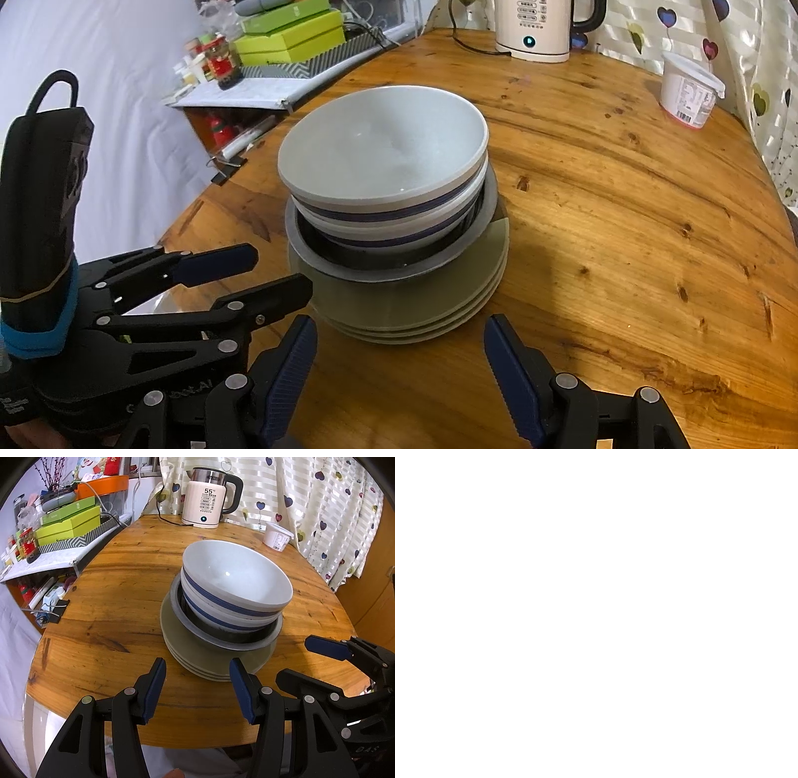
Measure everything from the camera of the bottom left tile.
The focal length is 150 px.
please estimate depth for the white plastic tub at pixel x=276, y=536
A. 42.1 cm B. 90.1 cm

A.

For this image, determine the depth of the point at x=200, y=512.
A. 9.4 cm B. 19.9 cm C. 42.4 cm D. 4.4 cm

C.

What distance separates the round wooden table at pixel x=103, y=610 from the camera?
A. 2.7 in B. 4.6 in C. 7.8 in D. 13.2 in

C.

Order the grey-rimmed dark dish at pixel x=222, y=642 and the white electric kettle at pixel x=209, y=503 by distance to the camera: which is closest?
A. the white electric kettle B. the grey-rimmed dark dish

B.

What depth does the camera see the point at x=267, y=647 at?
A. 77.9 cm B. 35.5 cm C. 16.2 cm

C.

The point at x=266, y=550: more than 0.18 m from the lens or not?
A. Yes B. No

A.

